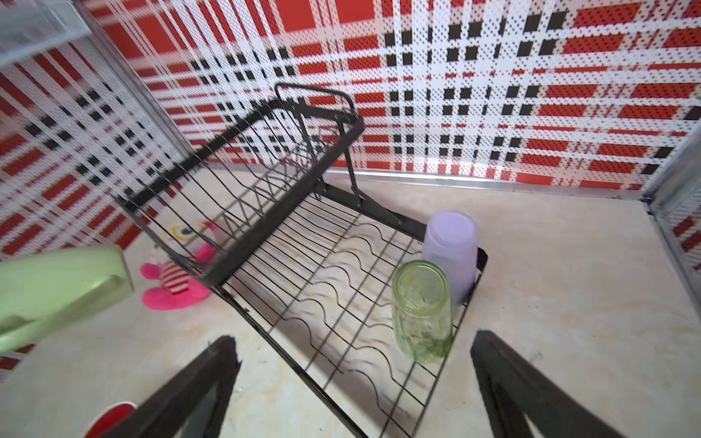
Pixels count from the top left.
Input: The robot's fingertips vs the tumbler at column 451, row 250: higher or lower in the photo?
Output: lower
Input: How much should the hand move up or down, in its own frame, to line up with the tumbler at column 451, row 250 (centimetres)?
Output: down by 8.3 centimeters
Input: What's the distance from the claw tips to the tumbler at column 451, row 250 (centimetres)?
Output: 23.9 centimeters
